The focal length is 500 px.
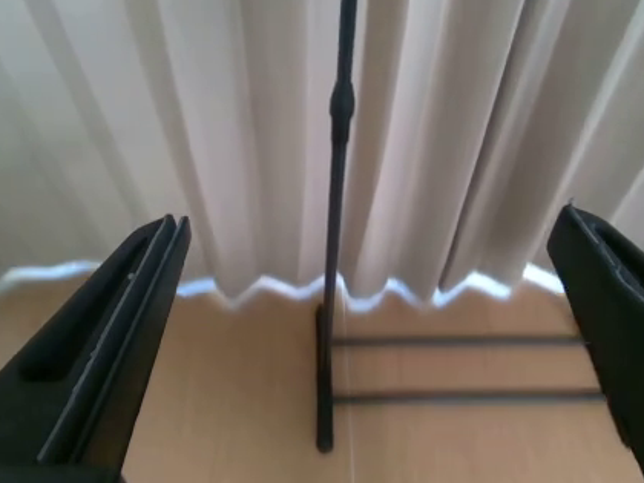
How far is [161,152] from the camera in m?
1.109

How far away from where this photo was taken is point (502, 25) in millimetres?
851

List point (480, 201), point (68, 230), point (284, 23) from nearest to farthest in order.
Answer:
point (284, 23)
point (480, 201)
point (68, 230)

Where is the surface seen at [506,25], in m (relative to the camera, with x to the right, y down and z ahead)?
(0.312, -0.365, 0.846)

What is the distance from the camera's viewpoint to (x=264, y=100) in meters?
0.993

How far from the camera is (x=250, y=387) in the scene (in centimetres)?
132.8

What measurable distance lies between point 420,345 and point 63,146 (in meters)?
1.023

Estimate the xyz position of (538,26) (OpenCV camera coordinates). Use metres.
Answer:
(0.367, -0.363, 0.846)

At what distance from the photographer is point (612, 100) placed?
3.443ft

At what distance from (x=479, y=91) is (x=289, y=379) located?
2.793 feet

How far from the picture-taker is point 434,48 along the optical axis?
929 mm

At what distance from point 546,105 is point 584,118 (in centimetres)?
8.0

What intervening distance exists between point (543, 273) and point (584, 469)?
0.559m

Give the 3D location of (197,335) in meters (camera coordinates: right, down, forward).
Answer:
(-0.353, 0.264, 1.434)

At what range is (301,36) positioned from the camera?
33.99 inches

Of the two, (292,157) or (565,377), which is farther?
(565,377)

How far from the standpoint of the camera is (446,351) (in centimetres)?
139.3

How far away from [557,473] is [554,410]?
16.1cm

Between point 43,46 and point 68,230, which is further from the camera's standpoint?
point 68,230

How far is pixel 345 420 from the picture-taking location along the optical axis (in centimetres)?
126.6

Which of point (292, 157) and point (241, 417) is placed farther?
point (241, 417)

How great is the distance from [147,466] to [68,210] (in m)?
0.665

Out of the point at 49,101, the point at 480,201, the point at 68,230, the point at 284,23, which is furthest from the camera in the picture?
the point at 68,230
